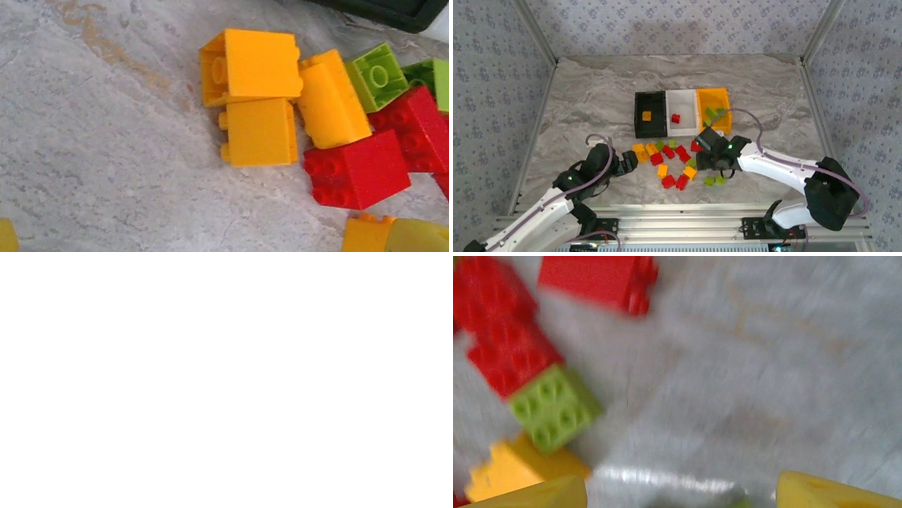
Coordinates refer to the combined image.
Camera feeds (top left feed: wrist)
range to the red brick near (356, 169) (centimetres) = 18
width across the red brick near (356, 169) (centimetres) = 3
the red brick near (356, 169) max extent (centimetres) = 5
